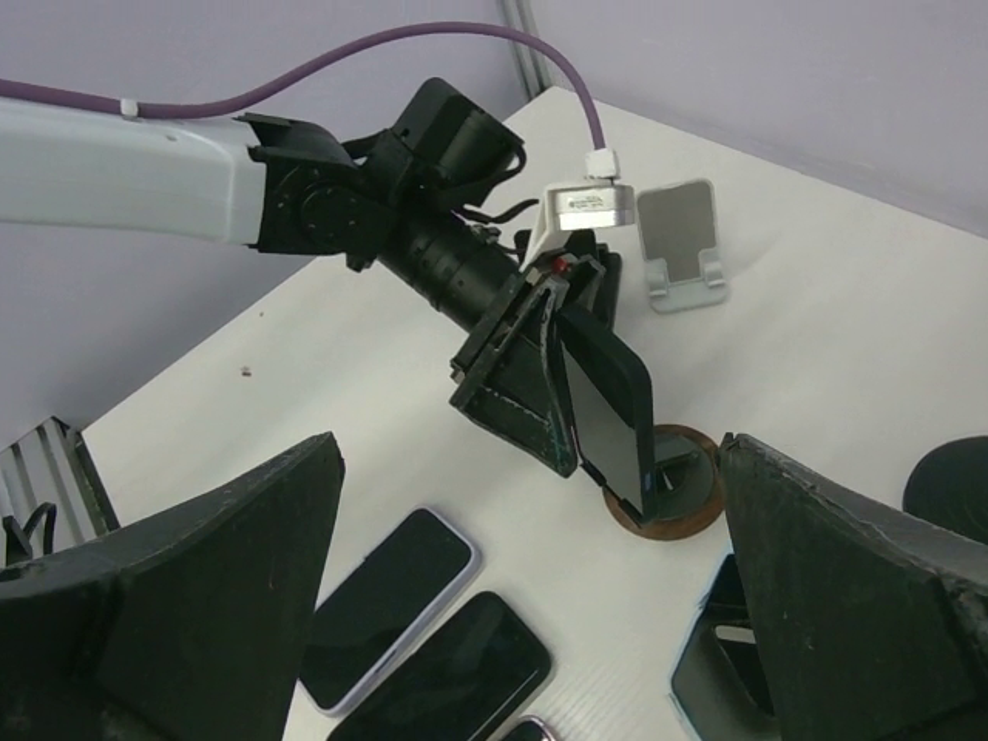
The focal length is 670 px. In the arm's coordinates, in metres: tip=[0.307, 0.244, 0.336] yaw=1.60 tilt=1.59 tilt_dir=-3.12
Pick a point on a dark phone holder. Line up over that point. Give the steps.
Dark phone holder: pixel (718, 680)
Going straight down, the gripper lands: below the image
Gap right in the image ≈ 0.034 m
Gap up in the image ≈ 0.011 m
Image right, in the arm's axes = (cos(yaw), sin(yaw)) = (cos(1.60), sin(1.60)) = (-0.029, 1.000)
Image up, in the arm's axes = (-sin(yaw), cos(yaw)) = (-1.000, -0.029)
Move = gap right · image right + gap up · image up = 0.034 · (-0.029, 1.000) + 0.011 · (-1.000, -0.029) = (-0.012, 0.034) m
Target = tip + move = (0.307, 0.244) + (-0.012, 0.034) = (0.295, 0.278) m
Length of the move = √((-0.012)² + 0.034²) = 0.036 m
Already lined up (within 0.02 m)? 0.036 ≥ 0.02, so no
